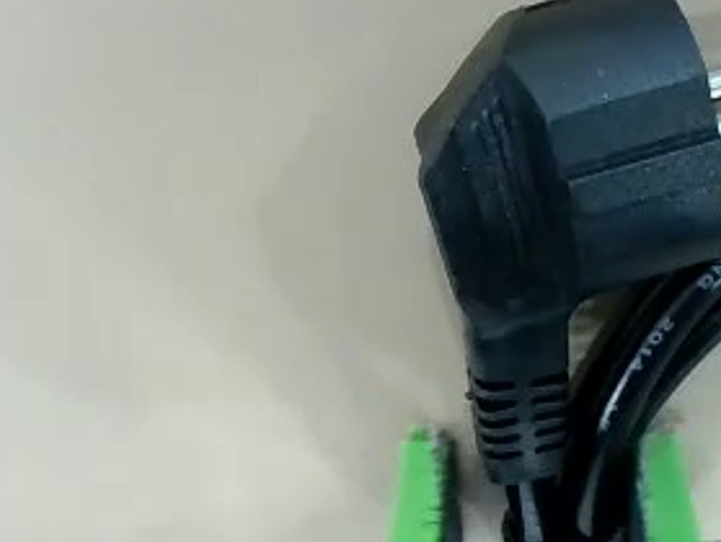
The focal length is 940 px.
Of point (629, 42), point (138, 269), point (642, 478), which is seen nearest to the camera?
point (629, 42)

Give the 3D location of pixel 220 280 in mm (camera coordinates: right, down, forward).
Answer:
(-22, 1, 146)

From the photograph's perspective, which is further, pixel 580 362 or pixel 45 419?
pixel 45 419

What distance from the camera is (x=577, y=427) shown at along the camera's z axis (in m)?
0.132

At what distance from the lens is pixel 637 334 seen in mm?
126

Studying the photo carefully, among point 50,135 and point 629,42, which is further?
point 50,135

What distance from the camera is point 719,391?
0.140 meters

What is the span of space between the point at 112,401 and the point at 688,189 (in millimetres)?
104

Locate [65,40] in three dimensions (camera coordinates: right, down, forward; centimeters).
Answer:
(-4.6, -3.4, 13.5)

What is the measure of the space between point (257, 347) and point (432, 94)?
1.95 inches

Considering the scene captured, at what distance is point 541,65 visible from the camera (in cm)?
9.8

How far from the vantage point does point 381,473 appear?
15.5 cm

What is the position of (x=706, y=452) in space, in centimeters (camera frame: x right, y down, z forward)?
(5.6, 3.1, 14.5)

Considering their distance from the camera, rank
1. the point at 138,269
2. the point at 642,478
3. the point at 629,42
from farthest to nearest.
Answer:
the point at 138,269, the point at 642,478, the point at 629,42

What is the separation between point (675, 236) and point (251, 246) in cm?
6.6

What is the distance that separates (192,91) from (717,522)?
11.2cm

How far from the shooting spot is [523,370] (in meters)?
0.121

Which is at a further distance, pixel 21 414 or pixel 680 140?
pixel 21 414

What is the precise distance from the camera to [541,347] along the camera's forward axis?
0.391ft

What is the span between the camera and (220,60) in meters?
0.133

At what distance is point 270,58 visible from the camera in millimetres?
131

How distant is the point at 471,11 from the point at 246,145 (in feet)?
0.125
